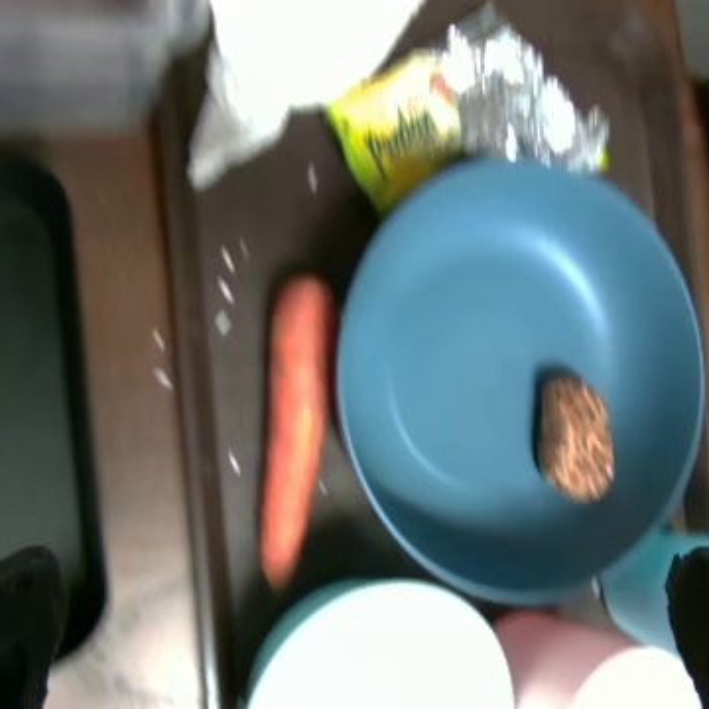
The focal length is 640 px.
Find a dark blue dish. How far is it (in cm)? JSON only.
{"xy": [520, 284], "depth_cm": 34.6}
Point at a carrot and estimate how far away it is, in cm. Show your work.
Pixel: (302, 325)
Edges: (281, 586), (307, 276)
Apparent span = sqrt((307 - 281)^2 + (586 - 276)^2) = 311 px
Actual span: about 14.0 cm
Depth = focal length * actual span / apparent span = 640 * 14.0 / 311 = 28.8 cm
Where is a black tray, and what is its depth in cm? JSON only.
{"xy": [290, 227], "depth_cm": 30.4}
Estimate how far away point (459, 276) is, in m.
0.330
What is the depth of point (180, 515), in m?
0.278
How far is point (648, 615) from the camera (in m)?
0.333
